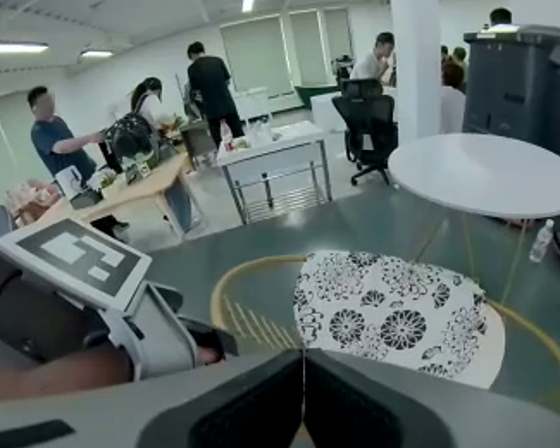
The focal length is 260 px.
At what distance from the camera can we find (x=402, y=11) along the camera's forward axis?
4.071ft

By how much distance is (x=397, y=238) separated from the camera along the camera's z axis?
1.450 meters

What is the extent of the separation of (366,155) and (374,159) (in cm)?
8.7

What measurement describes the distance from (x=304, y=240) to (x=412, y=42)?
141.1cm

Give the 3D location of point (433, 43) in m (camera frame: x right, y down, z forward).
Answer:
(0.932, -1.133, 1.273)

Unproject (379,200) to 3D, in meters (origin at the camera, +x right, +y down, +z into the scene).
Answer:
(0.725, -0.170, 1.817)

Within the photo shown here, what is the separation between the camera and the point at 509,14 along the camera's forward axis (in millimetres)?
1272

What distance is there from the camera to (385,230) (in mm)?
1537

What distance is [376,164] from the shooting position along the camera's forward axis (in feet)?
7.738

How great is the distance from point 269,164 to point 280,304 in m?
0.921

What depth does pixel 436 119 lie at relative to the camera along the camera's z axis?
153.9cm

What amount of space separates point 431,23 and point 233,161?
4.969ft

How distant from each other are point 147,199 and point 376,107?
5.939ft

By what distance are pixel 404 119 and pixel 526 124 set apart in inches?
33.63

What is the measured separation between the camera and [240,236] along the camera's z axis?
1.759 m

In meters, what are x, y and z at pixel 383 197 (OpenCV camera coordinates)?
(0.765, -0.199, 1.845)

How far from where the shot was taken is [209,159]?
170.33 inches

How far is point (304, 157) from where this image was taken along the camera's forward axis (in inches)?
68.13
